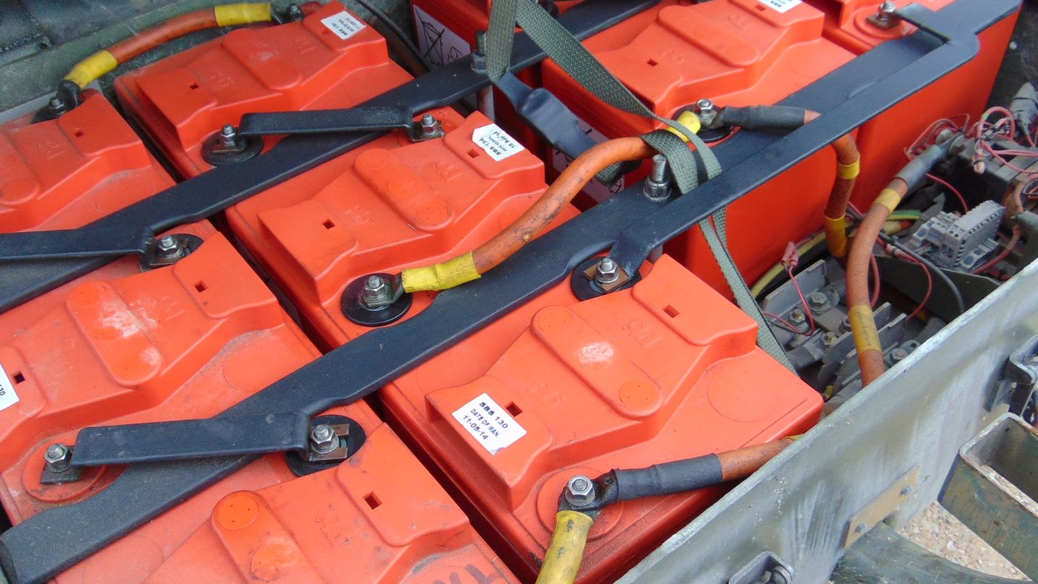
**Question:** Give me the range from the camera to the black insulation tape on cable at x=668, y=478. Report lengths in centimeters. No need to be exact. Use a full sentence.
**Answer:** Measured from the camera, the black insulation tape on cable at x=668, y=478 is 72 cm away.

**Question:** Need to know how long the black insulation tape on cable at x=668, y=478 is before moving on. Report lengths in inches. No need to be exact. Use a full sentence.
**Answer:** A ruler laid along the black insulation tape on cable at x=668, y=478 would read about 2 in.

